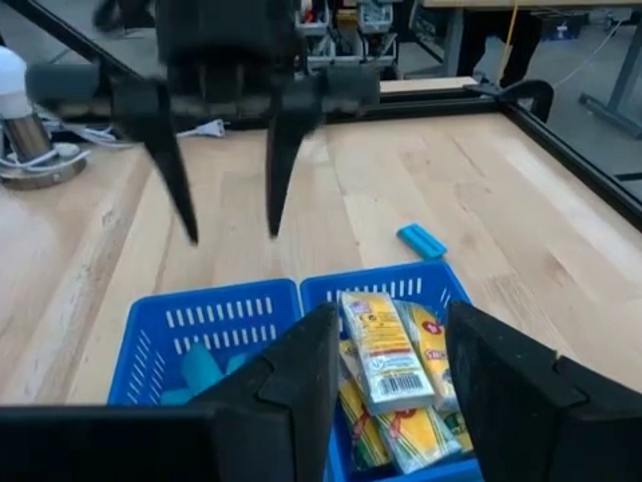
Give the depth of the spot at (352,24) relative to the camera.
229.2 centimetres
how far is the spot at (590,268) from the spot at (352,24) in real life
223.5 centimetres
From where this photo was taken, how far away is the spot at (577,52)?
383.4 centimetres
